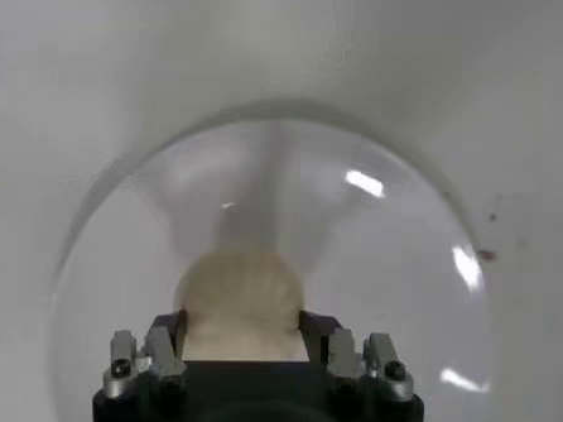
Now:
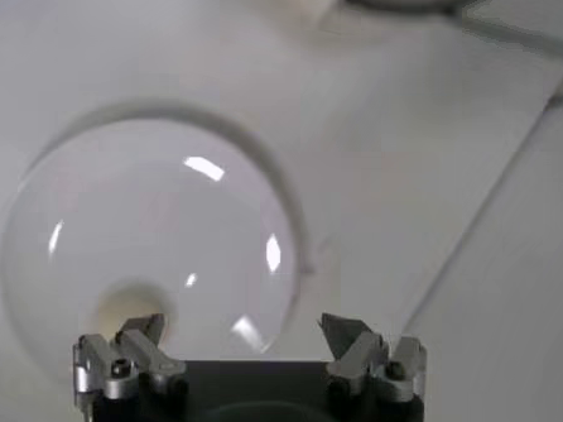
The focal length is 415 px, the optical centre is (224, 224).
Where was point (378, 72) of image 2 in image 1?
out of view
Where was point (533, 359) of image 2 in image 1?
out of view
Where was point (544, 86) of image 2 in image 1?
out of view
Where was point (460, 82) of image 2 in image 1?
out of view
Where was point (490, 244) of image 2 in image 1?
out of view
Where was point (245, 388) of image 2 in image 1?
on the gripper
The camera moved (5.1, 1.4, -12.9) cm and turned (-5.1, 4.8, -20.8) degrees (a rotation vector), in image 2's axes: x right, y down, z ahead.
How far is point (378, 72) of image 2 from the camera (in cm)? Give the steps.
Same point in image 1: out of view, so can't triangulate
Depth ≈ 45.9 cm
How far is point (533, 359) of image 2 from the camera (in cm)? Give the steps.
Same point in image 1: out of view, so can't triangulate
Depth ≈ 54.6 cm
